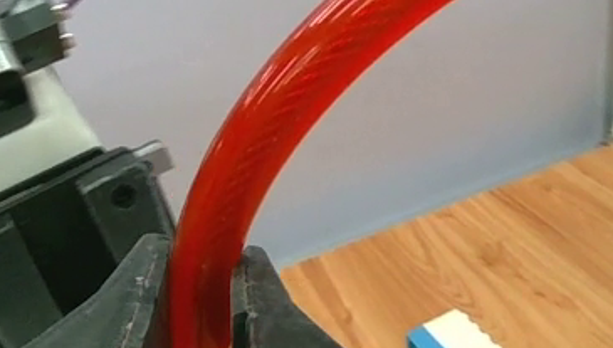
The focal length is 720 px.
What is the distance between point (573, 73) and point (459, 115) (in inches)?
6.33

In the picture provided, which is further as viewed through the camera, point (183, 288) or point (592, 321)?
point (592, 321)

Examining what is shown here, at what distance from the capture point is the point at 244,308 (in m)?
0.102

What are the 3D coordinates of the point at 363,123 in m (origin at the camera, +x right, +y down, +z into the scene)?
(0.064, -0.059, 0.860)

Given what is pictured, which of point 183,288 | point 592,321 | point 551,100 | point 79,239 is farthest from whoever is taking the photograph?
point 551,100

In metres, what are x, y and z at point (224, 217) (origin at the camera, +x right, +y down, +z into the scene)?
(-0.014, 0.007, 0.118)

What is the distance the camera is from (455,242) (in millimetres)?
823

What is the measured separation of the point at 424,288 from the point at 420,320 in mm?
48

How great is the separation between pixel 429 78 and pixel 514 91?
126 millimetres

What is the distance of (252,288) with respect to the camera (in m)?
0.111

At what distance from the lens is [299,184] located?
2.843 ft

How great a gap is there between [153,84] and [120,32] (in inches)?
2.62

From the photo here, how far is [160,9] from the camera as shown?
0.710 m

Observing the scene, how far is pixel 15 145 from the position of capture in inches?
8.53

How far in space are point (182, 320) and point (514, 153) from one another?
888mm

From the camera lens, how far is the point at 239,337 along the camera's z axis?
0.309 feet

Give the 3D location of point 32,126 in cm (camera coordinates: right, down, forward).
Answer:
(-8.6, -1.5, 21.8)

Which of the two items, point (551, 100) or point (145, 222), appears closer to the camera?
point (145, 222)

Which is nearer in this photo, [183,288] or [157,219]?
[183,288]

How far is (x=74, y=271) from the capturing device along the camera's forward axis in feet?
0.729

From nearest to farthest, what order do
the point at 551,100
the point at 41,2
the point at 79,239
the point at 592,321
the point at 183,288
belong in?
the point at 183,288, the point at 41,2, the point at 79,239, the point at 592,321, the point at 551,100

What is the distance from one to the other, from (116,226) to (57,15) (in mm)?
65

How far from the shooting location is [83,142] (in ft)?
0.741
